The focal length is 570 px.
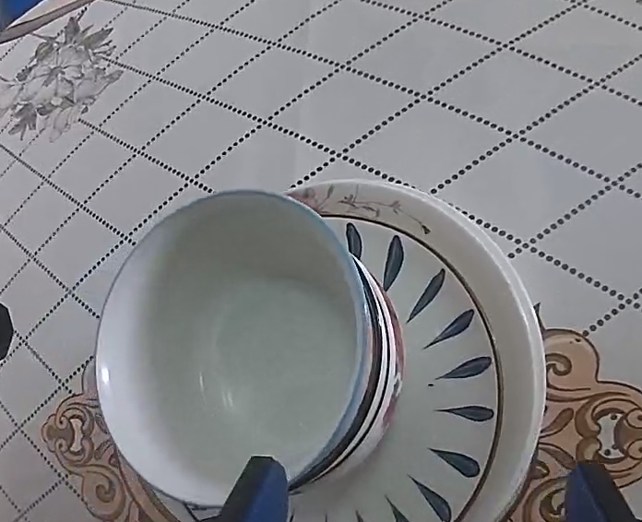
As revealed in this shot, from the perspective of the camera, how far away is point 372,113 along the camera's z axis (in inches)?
13.26

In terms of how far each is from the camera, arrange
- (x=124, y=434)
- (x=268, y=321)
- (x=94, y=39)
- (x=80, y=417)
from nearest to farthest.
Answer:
(x=124, y=434)
(x=268, y=321)
(x=80, y=417)
(x=94, y=39)

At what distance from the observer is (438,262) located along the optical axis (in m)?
0.254

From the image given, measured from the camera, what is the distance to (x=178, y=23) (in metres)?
0.428

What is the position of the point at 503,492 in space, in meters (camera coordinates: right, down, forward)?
(0.075, 0.097, 0.216)

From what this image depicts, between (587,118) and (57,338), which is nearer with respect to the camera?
(587,118)

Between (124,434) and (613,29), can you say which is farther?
(613,29)

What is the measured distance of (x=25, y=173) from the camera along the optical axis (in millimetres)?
448

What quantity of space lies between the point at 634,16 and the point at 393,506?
1.053 ft

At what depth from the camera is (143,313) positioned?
0.224 meters

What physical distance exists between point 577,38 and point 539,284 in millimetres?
161

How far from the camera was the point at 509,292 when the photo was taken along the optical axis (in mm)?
237

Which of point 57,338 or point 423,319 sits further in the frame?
point 57,338

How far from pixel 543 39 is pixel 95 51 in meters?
0.371

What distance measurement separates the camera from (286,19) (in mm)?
386

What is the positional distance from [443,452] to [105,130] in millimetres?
344

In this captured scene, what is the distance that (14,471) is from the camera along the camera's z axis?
36.9cm

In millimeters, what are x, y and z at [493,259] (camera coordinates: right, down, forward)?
(76, -1, 244)

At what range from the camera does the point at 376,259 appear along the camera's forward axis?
0.912ft

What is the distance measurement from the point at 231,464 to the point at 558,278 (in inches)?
7.16

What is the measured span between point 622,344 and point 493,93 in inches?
6.33

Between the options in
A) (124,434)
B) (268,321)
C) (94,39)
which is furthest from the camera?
(94,39)

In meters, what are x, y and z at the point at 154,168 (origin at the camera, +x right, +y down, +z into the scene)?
(-0.118, -0.066, 0.388)
